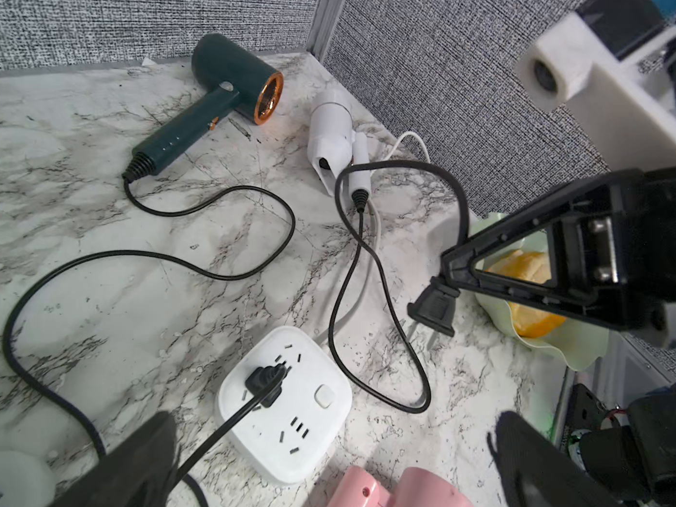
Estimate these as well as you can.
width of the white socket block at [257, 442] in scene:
3.7 in
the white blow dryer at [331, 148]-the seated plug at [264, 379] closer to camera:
the seated plug
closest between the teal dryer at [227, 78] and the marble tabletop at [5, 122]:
the marble tabletop
